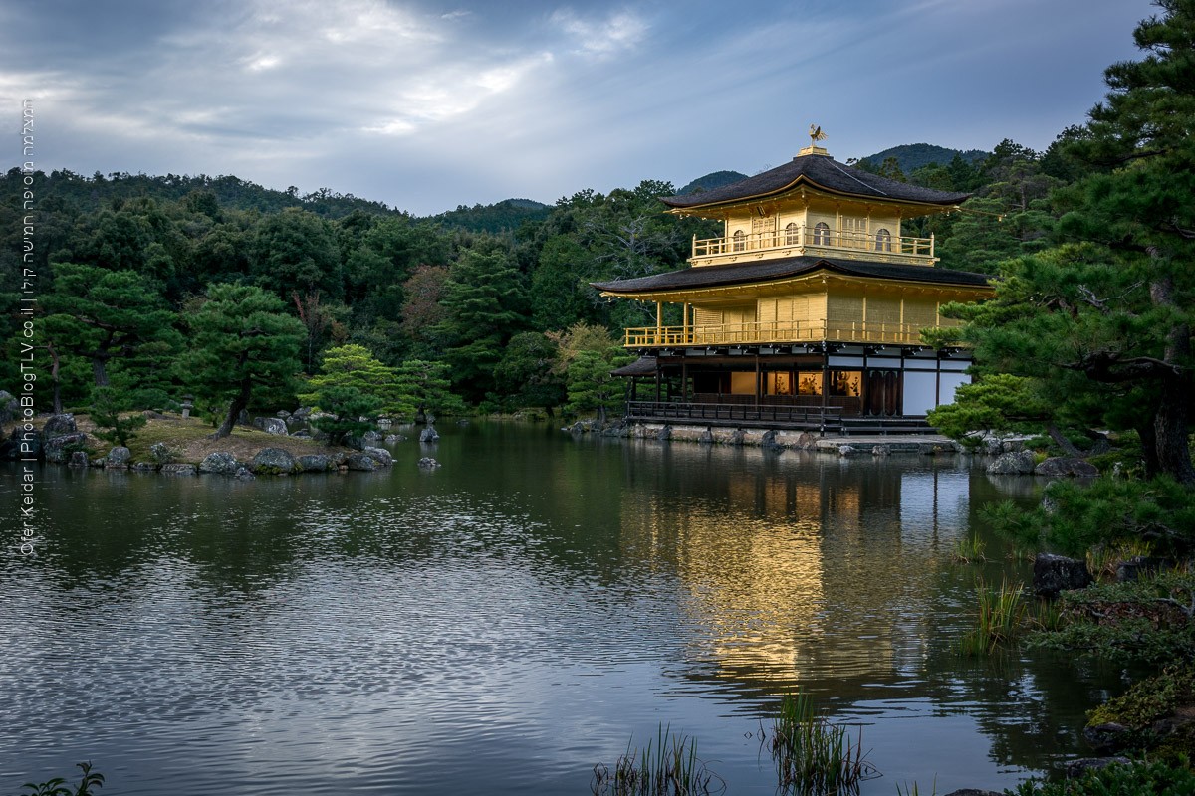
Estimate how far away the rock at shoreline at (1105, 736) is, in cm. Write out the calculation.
Edges: (1084, 737), (1131, 737)
True size ≈ 31.8 cm
Apparent size = 1131 − 1084 = 47 px
Focal length ≈ 1050 px
Distance from the camera = focal length × true size / apparent size = 1050 × 31.8 / 47 = 710.4 cm
